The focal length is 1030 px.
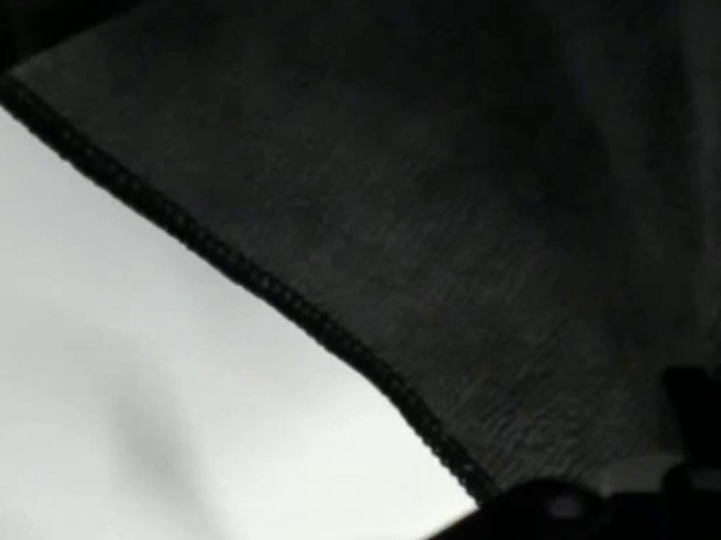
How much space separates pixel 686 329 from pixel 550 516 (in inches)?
2.26

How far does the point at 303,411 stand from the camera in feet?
0.969

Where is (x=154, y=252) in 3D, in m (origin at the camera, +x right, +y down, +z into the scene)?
(-0.052, -0.004, 0.275)

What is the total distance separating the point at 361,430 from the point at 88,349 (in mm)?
77

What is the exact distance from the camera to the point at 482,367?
0.192 m

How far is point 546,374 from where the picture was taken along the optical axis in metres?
0.184

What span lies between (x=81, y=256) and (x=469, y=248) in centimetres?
11.9

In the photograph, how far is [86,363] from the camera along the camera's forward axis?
285 mm

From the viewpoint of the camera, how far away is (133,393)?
289 mm

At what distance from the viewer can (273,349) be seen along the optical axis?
0.287 metres

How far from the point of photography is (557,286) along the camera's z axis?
187mm

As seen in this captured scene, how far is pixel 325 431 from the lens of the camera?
0.298 m

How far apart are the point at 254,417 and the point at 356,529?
0.163ft

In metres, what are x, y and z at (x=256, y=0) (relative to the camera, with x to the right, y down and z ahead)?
(-0.021, -0.058, 0.231)

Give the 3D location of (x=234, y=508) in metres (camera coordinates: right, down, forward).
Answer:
(-0.036, 0.070, 0.306)

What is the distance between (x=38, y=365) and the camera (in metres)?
0.284
